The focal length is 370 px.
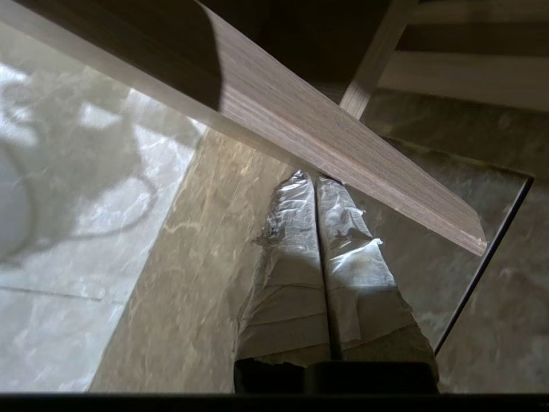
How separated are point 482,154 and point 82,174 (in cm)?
44.7

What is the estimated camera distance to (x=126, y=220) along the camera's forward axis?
52.5cm

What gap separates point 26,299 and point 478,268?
53.8cm

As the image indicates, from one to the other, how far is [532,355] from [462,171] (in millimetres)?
135

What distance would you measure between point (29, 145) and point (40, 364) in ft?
1.078

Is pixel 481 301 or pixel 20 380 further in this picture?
pixel 20 380

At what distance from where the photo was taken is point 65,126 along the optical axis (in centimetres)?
43.7

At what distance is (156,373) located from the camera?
460 mm

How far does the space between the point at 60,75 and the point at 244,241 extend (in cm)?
28.1

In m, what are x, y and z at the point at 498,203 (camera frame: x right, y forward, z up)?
(0.158, 0.254, 0.002)

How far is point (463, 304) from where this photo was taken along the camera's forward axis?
249 mm

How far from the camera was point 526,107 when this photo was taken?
24.7 centimetres

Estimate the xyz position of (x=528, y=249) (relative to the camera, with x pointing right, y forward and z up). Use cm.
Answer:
(16.4, 23.1, -2.8)

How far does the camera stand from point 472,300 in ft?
0.800

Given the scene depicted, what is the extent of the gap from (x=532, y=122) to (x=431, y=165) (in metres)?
0.076

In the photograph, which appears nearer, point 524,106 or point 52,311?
point 524,106

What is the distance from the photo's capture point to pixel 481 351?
229mm

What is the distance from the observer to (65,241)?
19.20 inches

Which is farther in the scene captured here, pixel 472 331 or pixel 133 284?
pixel 133 284

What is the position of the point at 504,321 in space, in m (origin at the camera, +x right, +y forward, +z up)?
(0.145, 0.227, -0.073)

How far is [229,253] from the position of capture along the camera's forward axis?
426 millimetres
